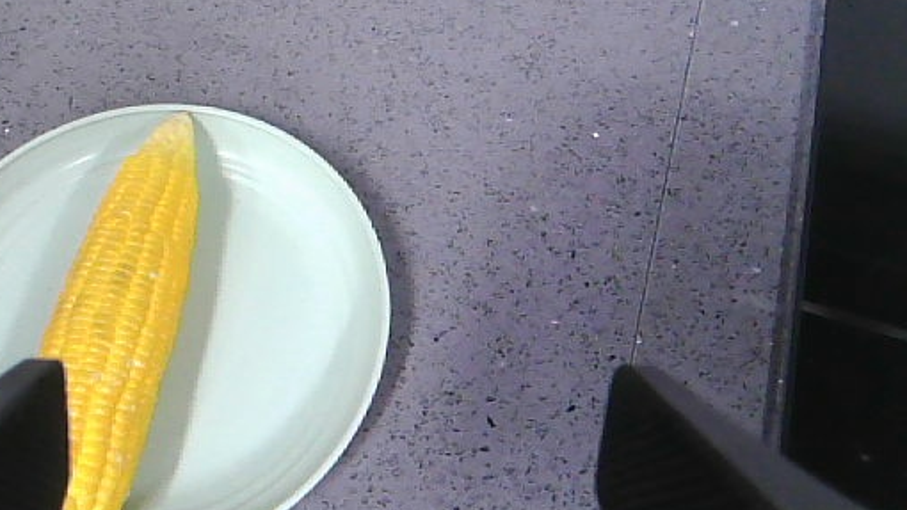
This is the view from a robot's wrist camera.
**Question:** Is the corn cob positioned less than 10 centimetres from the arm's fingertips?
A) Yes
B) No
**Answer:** B

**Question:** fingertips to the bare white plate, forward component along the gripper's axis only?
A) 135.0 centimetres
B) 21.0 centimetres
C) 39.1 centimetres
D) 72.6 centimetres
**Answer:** B

